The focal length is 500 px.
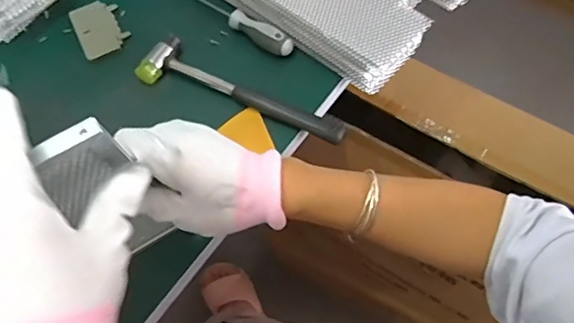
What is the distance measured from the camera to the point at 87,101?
1.921 feet

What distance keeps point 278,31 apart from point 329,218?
11.18 inches

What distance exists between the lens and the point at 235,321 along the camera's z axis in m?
0.69

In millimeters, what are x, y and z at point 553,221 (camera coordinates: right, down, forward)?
(195, 44, 353)

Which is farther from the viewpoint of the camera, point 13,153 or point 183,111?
point 183,111

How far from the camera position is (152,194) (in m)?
0.35

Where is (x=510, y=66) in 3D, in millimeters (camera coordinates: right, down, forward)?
(877, -367, 1920)

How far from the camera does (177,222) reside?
0.35 metres

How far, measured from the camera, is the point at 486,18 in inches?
69.62

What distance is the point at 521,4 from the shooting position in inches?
63.46

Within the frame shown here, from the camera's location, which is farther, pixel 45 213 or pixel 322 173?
pixel 322 173

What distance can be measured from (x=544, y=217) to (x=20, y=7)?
1.968 ft

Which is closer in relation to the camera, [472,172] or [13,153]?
[13,153]

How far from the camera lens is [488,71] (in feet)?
6.55

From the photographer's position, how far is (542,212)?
0.36 meters

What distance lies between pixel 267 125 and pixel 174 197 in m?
0.22

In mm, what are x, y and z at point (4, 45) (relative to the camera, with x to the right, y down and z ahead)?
(-341, -139, 641)

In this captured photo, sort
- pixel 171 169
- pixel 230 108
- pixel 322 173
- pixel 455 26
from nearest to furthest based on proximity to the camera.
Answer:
pixel 171 169, pixel 322 173, pixel 230 108, pixel 455 26

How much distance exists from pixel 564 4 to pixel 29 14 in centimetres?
146.3

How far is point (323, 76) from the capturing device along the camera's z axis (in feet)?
1.88

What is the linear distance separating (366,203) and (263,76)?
0.27 meters

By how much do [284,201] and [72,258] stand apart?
0.508 ft

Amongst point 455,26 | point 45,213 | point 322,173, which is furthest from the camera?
point 455,26
